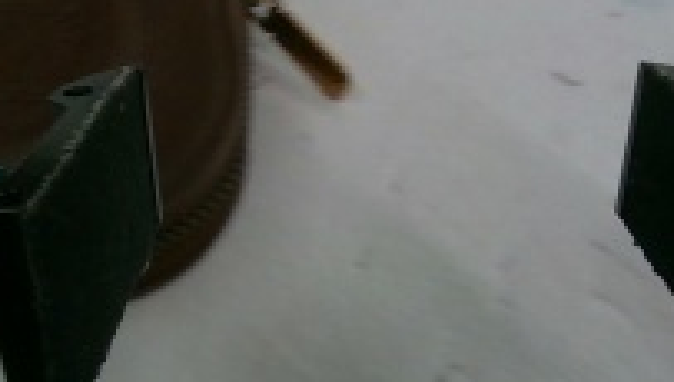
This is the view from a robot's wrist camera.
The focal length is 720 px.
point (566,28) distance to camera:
17.7cm.
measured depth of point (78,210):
7.8cm.
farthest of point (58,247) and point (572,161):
Point (572,161).
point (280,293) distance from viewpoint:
14.5cm.
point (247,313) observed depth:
14.3cm.
